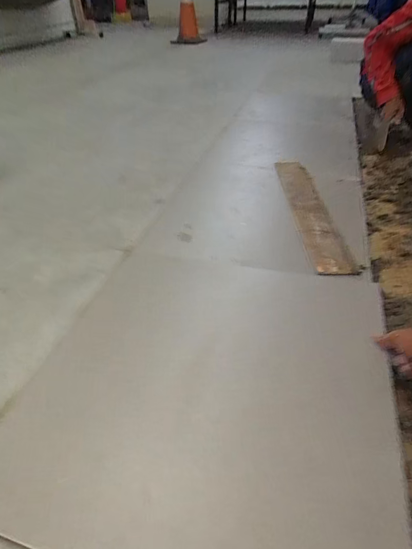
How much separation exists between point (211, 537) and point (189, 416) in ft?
0.518

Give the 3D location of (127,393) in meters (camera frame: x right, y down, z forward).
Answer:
(-0.135, 0.204, 0.569)

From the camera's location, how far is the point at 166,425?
1.704 feet

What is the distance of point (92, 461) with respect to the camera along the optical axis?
18.93 inches

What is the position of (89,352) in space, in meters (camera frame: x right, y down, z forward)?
(-0.228, 0.152, 0.648)

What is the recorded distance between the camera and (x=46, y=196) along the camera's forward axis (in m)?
1.068

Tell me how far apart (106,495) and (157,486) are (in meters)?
0.069

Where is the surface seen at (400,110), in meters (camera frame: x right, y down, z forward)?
(0.797, -0.671, 1.360)

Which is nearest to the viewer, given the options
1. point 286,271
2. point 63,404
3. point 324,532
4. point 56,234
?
point 324,532

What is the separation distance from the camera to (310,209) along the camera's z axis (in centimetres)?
102.4

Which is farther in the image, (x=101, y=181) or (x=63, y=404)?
(x=101, y=181)

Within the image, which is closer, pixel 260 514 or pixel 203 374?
pixel 260 514

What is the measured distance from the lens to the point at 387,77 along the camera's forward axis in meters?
1.412

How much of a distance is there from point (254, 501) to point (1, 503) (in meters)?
0.334

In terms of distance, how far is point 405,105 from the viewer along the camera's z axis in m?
1.361

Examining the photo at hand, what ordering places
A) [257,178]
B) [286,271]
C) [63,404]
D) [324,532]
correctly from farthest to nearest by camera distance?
[257,178] > [286,271] > [63,404] > [324,532]

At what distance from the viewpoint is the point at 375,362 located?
1.868 ft

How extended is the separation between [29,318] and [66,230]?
0.954ft

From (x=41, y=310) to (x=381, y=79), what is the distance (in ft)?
5.219

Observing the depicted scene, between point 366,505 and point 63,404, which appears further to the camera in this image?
point 63,404

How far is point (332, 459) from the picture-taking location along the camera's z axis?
0.474 metres

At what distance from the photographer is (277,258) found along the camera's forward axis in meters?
0.836

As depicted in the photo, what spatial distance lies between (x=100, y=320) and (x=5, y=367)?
191 millimetres
